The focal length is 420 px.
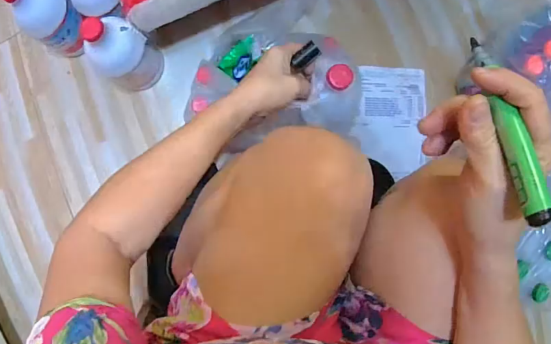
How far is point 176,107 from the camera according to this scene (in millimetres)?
704

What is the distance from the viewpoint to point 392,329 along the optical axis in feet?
1.184

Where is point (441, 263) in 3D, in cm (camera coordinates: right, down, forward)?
(13.3, 7.4, 31.2)

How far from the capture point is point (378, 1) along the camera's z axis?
725 millimetres

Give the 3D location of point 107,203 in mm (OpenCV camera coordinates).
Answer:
(-150, 29, 353)

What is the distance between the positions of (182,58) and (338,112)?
31.5 centimetres

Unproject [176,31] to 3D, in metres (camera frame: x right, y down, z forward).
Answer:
(-0.170, -0.241, 0.678)

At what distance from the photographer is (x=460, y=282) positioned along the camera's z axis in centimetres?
30.3

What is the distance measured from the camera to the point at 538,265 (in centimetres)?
54.8

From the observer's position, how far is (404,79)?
2.377ft

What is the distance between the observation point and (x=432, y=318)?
1.086ft

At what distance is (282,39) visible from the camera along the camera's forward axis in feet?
2.086

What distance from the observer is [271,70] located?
1.482 feet
